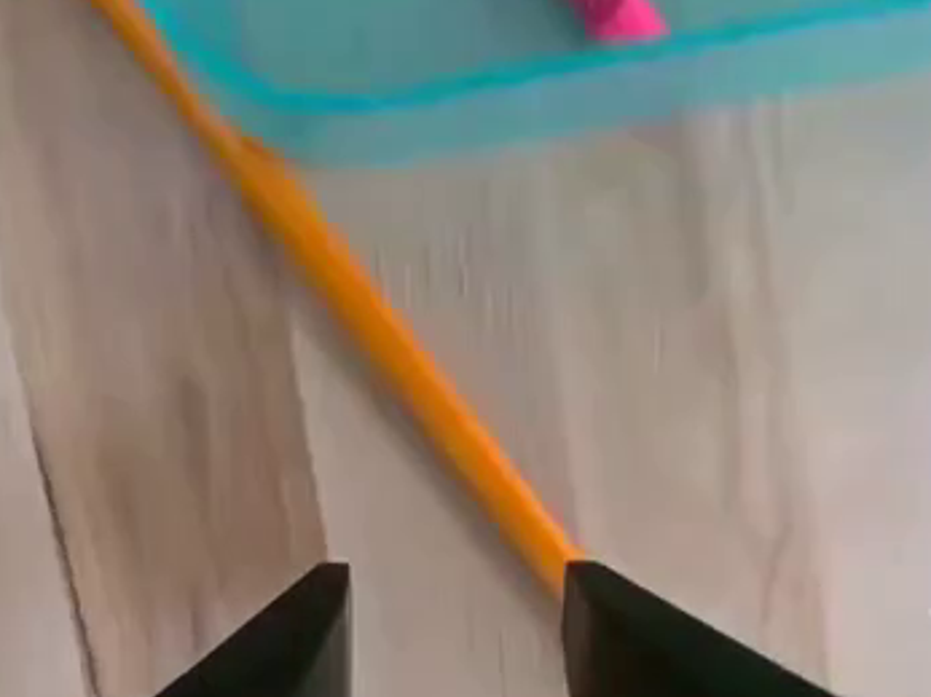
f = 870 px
> For alignment with the thin orange pencil at pixel (398, 355), how much vertical motion in the tool frame does the gripper need, in mm? Number only. Use signs: + is up.
+19
> Would moving the gripper 80 mm in its pointing direction leave it still before the thin orange pencil at pixel (398, 355)? (Y/N)
N
> what's the side-to-side gap from the fingers to the thin orange pencil at pixel (398, 355)
Answer in mm. Number only. Count right as positive.
-9
